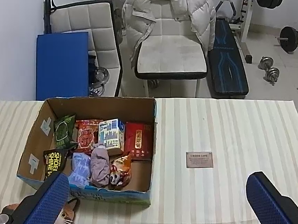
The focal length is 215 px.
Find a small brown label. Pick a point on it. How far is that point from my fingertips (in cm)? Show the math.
Where the fingertips would meet: pixel (159, 170), depth ≈ 12.9 cm
Small brown label: pixel (199, 159), depth ≈ 55.3 cm
Ahead = object depth - fingertip depth = 55.3 - 12.9 = 42.4 cm
Right of the fingertips ≈ 11.2 cm
Down from the fingertips ≈ 9.1 cm
Distance = sqrt(ahead^2 + right^2 + down^2) = sqrt(42.4^2 + 11.2^2 + 9.1^2) = 44.8 cm
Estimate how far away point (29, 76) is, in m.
0.930
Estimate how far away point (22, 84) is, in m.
0.878
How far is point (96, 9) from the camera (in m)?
0.986
